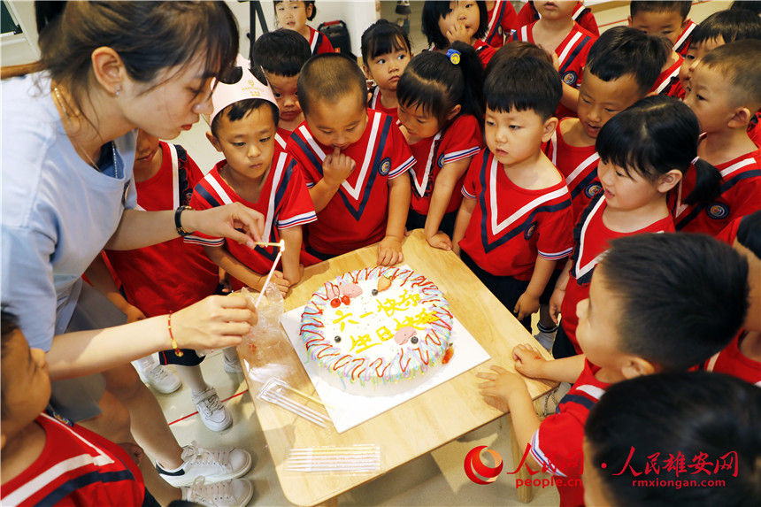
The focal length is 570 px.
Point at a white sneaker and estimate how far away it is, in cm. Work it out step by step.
Position in the image: (207, 465)
Opposite edges: (158, 472), (250, 458)
Size in the image = sqrt((250 - 158)**2 + (472 - 458)**2) = 93 px
True size ~ 22.7 cm
Distance = focal length * true size / size in the image = 570 * 22.7 / 93 = 139.1 cm
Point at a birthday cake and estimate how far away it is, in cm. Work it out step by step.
Position in the image: (378, 330)
Opposite edges: (302, 337), (450, 323)
Size in the image = sqrt((450 - 302)**2 + (337 - 323)**2) = 149 px
True size ~ 28.7 cm
Distance = focal length * true size / size in the image = 570 * 28.7 / 149 = 109.8 cm
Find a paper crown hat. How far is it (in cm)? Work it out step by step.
Position in the image: (240, 89)
Opposite edges: (211, 101), (260, 81)
Size in the image = sqrt((260 - 211)**2 + (101 - 81)**2) = 53 px
True size ~ 10.7 cm
Distance = focal length * true size / size in the image = 570 * 10.7 / 53 = 115.1 cm
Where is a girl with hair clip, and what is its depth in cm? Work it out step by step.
Position in the image: (629, 195)
Opposite edges: (553, 354), (682, 103)
Size in the image = sqrt((682 - 553)**2 + (354 - 103)**2) = 282 px
True size ~ 56.0 cm
Distance = focal length * true size / size in the image = 570 * 56.0 / 282 = 113.2 cm
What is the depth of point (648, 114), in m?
1.110
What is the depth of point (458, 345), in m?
1.099
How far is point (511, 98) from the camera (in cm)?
123.9
